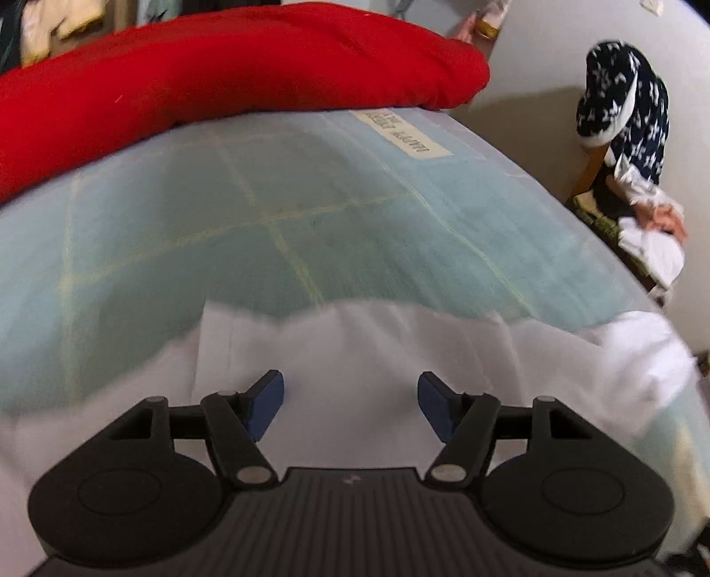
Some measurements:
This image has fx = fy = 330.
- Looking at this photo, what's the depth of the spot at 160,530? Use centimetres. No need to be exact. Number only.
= 4
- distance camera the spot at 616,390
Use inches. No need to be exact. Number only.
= 8
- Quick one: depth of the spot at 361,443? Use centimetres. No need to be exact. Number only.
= 15
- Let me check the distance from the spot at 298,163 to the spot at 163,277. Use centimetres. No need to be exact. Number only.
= 17
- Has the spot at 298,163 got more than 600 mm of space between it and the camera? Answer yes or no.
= No.
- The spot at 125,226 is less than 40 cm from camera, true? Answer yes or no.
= Yes.
